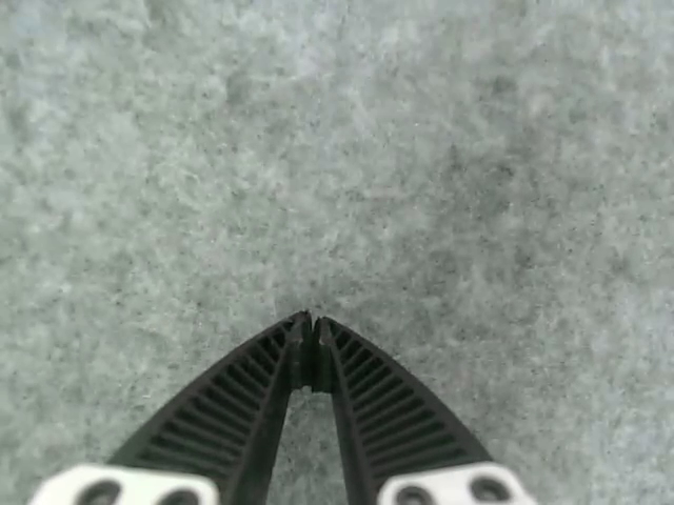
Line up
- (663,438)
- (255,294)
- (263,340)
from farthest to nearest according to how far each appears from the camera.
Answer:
(663,438) > (255,294) > (263,340)

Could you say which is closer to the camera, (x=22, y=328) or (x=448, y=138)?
(x=22, y=328)

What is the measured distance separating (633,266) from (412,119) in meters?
0.088

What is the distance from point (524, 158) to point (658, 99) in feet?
0.182

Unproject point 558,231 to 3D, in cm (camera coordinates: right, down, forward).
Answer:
(7.2, -0.5, 15.3)

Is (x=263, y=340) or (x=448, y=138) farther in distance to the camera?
(x=448, y=138)

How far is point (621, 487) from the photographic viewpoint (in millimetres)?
151

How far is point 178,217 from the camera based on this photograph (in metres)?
0.132

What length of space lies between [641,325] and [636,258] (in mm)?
22

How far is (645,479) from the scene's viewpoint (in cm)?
15.3

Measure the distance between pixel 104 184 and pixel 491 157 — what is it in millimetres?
113

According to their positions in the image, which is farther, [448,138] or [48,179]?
[448,138]

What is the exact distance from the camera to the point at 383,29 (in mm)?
145

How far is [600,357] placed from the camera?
0.153 metres

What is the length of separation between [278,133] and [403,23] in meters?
0.052

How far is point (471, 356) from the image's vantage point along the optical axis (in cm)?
14.5

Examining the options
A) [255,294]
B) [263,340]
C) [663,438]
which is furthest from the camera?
[663,438]

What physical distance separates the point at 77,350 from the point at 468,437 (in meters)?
0.100

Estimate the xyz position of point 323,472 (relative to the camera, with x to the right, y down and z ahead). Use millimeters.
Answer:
(-2, 63, 133)

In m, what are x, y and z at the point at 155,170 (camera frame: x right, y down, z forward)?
(-0.049, -0.021, 0.132)

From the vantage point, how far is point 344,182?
141 mm

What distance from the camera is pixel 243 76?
0.450 ft

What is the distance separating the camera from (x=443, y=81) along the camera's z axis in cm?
14.8
